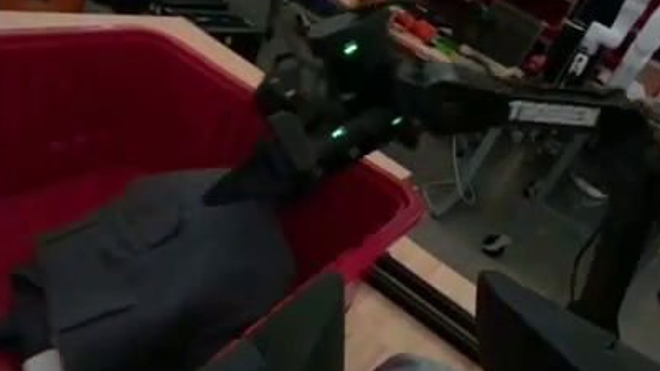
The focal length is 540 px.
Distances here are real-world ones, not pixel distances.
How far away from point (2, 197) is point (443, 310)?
2.017ft

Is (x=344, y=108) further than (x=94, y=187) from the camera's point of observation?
No

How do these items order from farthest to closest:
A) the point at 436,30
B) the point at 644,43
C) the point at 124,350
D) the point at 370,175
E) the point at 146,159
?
the point at 436,30 → the point at 644,43 → the point at 146,159 → the point at 370,175 → the point at 124,350

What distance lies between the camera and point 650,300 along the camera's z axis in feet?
9.832

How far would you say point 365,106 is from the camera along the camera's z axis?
515 millimetres

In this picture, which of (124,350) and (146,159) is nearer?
(124,350)

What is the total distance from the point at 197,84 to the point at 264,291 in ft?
1.009

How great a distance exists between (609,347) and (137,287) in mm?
467

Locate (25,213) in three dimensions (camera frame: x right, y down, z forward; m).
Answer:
(-0.352, 0.033, 0.642)

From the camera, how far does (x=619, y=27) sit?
2.311m

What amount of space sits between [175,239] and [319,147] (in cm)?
15.6

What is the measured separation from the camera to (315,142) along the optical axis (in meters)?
0.505

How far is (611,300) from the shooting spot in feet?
2.141

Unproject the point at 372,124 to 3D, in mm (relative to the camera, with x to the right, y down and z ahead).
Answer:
(41, -58, 512)

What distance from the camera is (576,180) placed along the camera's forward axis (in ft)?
9.932

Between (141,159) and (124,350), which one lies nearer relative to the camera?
(124,350)

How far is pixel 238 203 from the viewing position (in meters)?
0.501

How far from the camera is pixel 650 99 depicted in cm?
237.8

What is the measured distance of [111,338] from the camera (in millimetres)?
466

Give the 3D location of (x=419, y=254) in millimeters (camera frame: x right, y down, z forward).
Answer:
(164, 126, 957)

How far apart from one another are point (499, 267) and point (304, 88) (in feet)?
8.013

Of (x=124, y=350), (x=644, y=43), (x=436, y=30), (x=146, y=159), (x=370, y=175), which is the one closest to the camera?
(x=124, y=350)

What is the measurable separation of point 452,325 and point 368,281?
147mm
